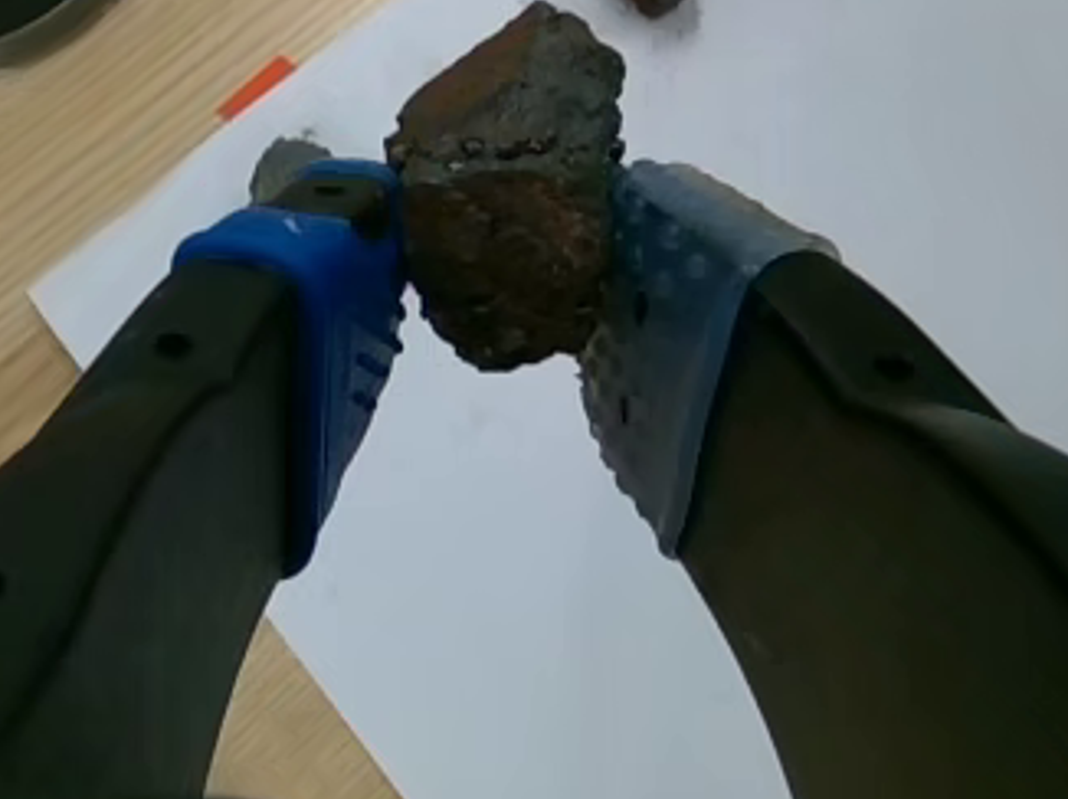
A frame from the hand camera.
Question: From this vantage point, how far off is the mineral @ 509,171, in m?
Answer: Approximately 0.123 m.

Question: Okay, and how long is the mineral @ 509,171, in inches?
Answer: About 1.4 in.

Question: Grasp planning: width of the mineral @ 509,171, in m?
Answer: Just about 0.020 m.

